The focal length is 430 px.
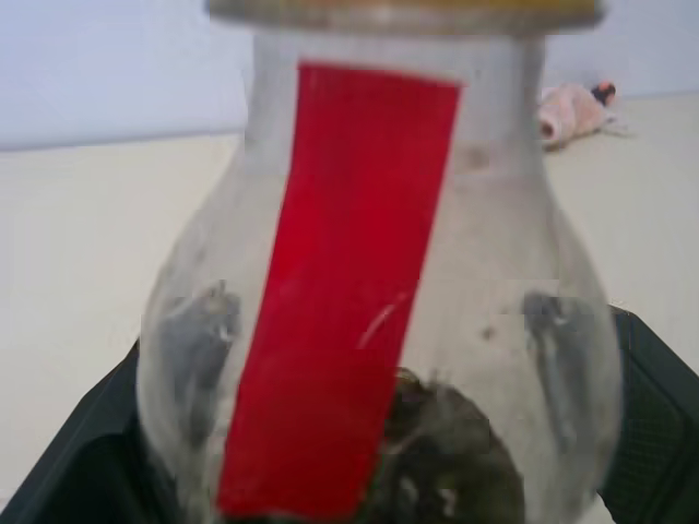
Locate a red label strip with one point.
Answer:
(340, 284)

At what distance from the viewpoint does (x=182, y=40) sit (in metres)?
0.41

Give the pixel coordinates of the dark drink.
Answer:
(437, 460)

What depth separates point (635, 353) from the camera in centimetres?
6.7

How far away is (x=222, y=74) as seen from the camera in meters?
0.43

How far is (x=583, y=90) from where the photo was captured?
43.8cm

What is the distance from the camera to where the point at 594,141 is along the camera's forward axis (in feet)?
1.34
